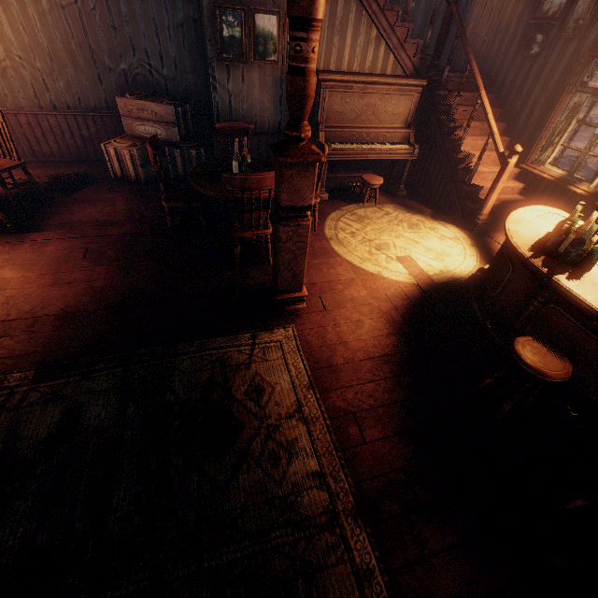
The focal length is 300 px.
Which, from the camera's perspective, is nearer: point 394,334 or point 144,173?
point 394,334

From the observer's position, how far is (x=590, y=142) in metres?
4.52

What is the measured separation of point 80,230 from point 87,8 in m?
3.79

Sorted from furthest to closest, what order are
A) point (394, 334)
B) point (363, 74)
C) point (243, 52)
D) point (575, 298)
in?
point (363, 74) > point (243, 52) > point (394, 334) > point (575, 298)

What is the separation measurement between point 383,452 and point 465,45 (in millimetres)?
6223

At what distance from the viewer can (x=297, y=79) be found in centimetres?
204

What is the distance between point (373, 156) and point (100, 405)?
543cm

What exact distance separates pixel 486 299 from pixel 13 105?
8300 millimetres

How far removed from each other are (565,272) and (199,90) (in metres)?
6.70

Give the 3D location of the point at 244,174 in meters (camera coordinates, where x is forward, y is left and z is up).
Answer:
(3.07, 0.56, 1.28)

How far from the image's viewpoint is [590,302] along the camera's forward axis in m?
2.32

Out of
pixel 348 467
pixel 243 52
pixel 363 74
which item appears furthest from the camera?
pixel 363 74

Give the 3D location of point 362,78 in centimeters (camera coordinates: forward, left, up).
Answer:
(493, -104, 363)

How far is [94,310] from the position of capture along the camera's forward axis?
125 inches

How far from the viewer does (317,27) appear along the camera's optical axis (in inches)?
74.4

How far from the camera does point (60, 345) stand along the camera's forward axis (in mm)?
2818

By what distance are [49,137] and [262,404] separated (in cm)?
683

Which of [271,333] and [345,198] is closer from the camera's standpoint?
[271,333]

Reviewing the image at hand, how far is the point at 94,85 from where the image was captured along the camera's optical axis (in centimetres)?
547

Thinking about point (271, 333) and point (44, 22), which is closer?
point (271, 333)

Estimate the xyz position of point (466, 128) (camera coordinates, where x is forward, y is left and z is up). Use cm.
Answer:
(505, -283, 288)

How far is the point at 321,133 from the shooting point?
5.16 meters

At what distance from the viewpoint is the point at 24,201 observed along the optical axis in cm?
473
